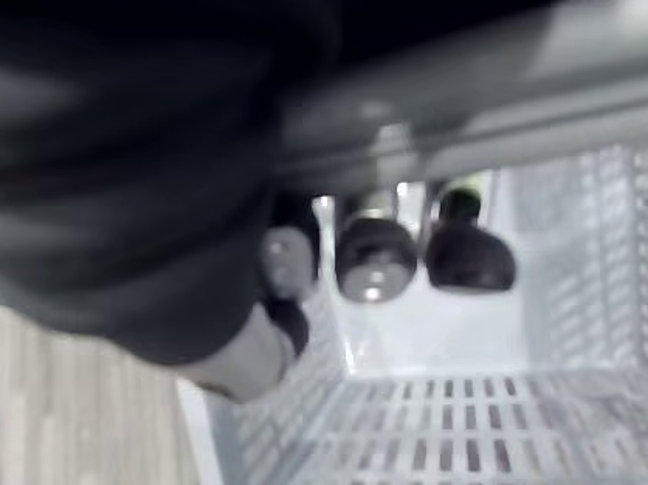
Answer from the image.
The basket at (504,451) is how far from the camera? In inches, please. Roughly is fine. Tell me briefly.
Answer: About 11 inches from the camera.
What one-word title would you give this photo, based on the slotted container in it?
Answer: Basket
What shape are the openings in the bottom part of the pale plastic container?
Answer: They are narrow rectangular slots arranged in rows.
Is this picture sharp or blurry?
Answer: Blurry, especially the foreground
